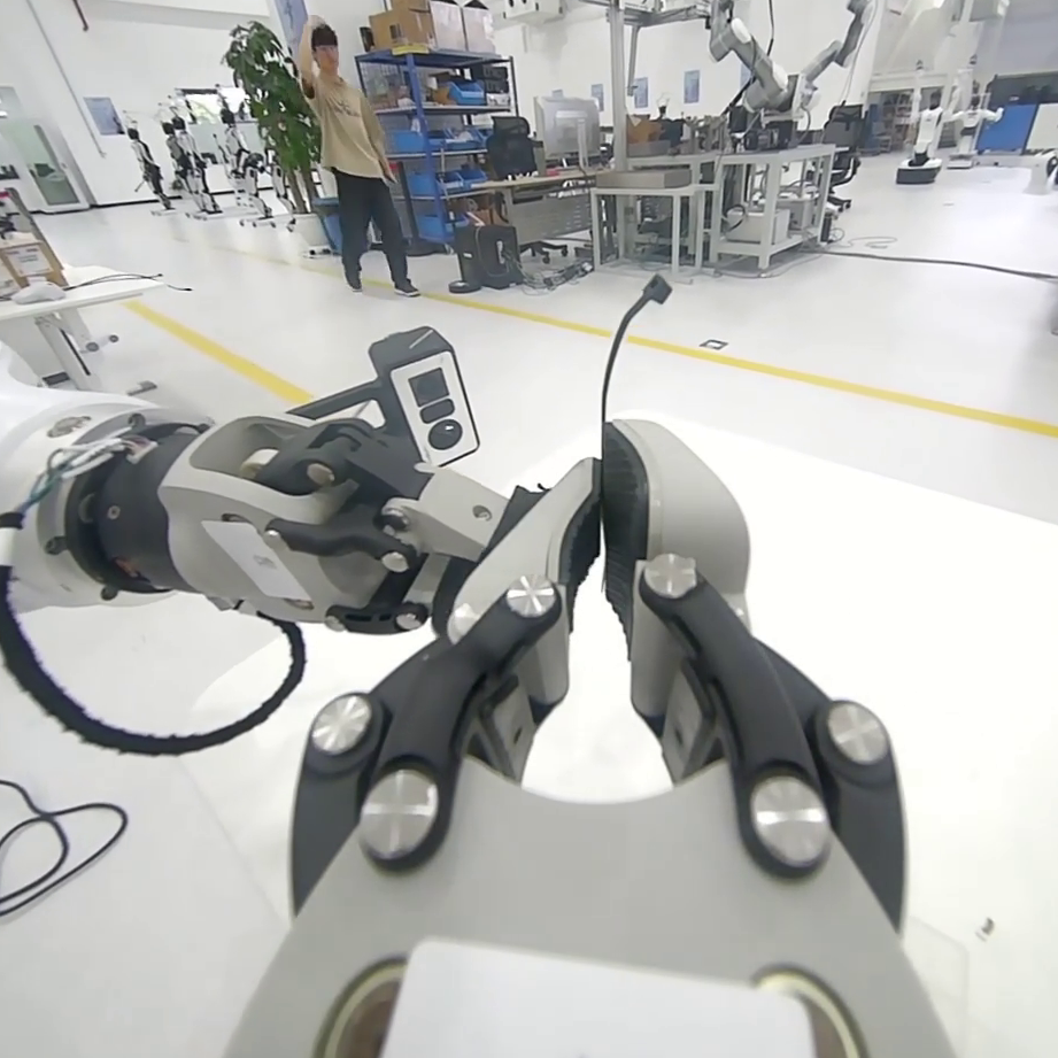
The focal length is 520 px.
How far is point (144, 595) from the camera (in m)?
0.189
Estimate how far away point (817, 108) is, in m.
4.159
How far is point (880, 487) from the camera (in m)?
0.552
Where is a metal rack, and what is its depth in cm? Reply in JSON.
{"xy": [424, 213], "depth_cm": 483.3}
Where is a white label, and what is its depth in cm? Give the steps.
Pixel: (486, 1021)
Endpoints: (393, 1020), (806, 1020)
Span in pixels = 806 − 393 = 413 px
True span ≈ 3.5 cm
Depth = focal length × true span / span in pixels = 520 × 3.5 / 413 = 4.4 cm
